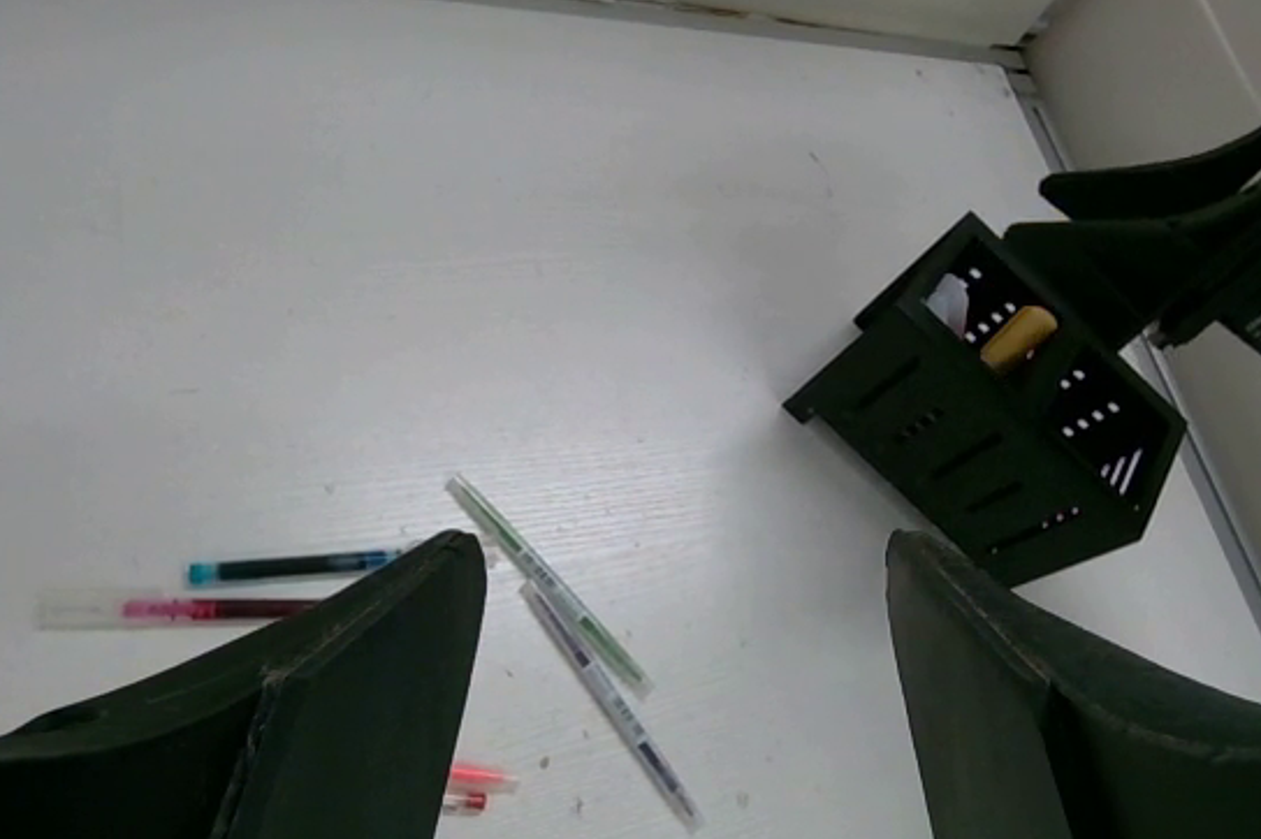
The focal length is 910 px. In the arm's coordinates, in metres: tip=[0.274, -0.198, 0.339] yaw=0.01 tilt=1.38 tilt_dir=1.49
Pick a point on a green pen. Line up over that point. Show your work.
Green pen: pixel (569, 608)
Where the gripper would land: (415, 777)
Offset right in the image: about 0.065 m
Offset up in the image: about 0.086 m
Image right, in the arm's axes = (cos(yaw), sin(yaw)) = (cos(0.01), sin(0.01)) = (1.000, 0.010)
Image up, in the arm's axes = (-sin(yaw), cos(yaw)) = (-0.010, 1.000)
Move = offset right * image right + offset up * image up = 0.065 * (1.000, 0.010) + 0.086 * (-0.010, 1.000) = (0.064, 0.087) m
Target = tip + move = (0.274, -0.198) + (0.064, 0.087) = (0.338, -0.111) m
Length of the move = sqrt(0.064^2 + 0.087^2) = 0.108 m
Lined up already (within 0.02 m)? 0.108 >= 0.02, so no
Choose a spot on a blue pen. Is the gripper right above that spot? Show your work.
Blue pen: pixel (277, 568)
Where the gripper would land: (415, 777)
Offset right in the image: about -0.076 m
Offset up in the image: about 0.088 m
Image right, in the arm's axes = (cos(yaw), sin(yaw)) = (cos(0.01), sin(0.01)) = (1.000, 0.010)
Image up, in the arm's axes = (-sin(yaw), cos(yaw)) = (-0.010, 1.000)
Move = offset right * image right + offset up * image up = -0.076 * (1.000, 0.010) + 0.088 * (-0.010, 1.000) = (-0.077, 0.087) m
Target = tip + move = (0.274, -0.198) + (-0.077, 0.087) = (0.197, -0.111) m
Length of the move = sqrt((-0.077)^2 + 0.087^2) = 0.116 m
Lined up (within 0.02 m)? 0.116 >= 0.02, so no
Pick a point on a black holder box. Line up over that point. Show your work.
Black holder box: pixel (1039, 464)
Where the gripper would land: (415, 777)
Offset right in the image: about 0.291 m
Offset up in the image: about 0.161 m
Image right, in the arm's axes = (cos(yaw), sin(yaw)) = (cos(0.01), sin(0.01)) = (1.000, 0.010)
Image up, in the arm's axes = (-sin(yaw), cos(yaw)) = (-0.010, 1.000)
Move = offset right * image right + offset up * image up = 0.291 * (1.000, 0.010) + 0.161 * (-0.010, 1.000) = (0.289, 0.164) m
Target = tip + move = (0.274, -0.198) + (0.289, 0.164) = (0.563, -0.034) m
Length of the move = sqrt(0.289^2 + 0.164^2) = 0.332 m
Lined up already (within 0.02 m)? 0.332 >= 0.02, so no
